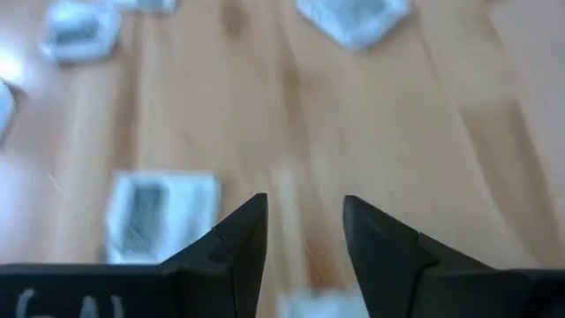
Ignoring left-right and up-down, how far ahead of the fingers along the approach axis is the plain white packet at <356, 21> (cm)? Approximately 11.5 cm.
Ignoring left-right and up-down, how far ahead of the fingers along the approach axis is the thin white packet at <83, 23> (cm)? Approximately 13.3 cm.
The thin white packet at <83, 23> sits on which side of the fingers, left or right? Should be left.
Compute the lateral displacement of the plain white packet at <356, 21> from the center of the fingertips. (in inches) Close to 1.5 in right.
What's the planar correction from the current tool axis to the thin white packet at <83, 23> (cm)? Move 15.8 cm left and 8.0 cm up.
